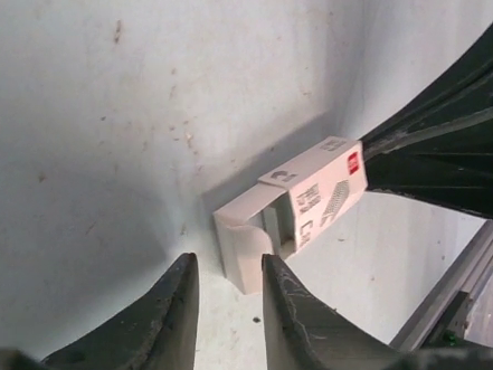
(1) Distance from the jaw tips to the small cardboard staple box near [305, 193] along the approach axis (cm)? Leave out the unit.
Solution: 3.7
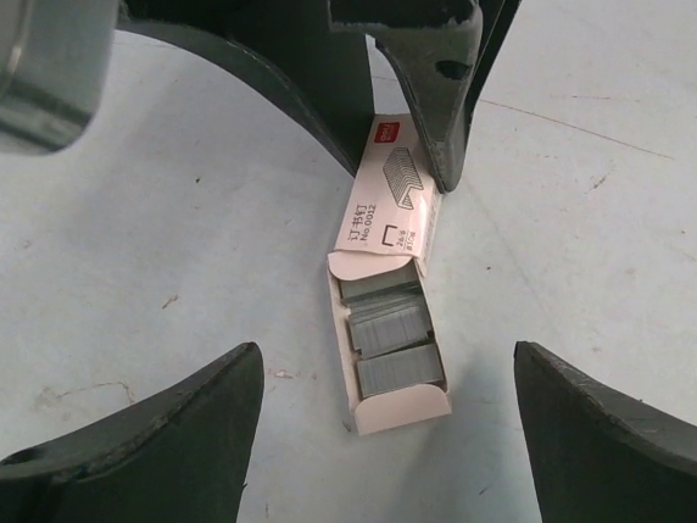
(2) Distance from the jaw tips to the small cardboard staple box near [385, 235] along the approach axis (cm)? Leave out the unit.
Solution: 4.1
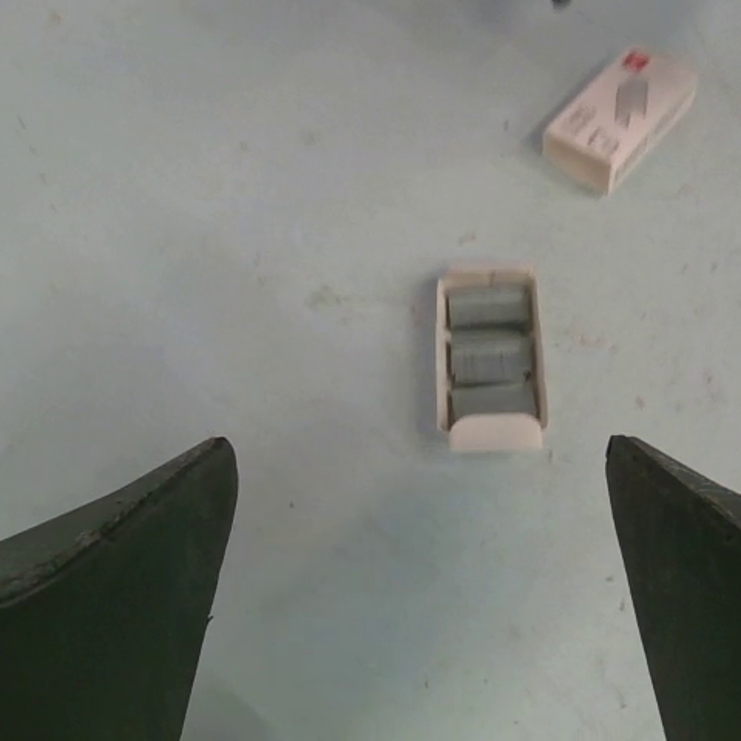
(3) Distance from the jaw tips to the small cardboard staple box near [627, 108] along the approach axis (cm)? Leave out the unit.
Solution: 14.4
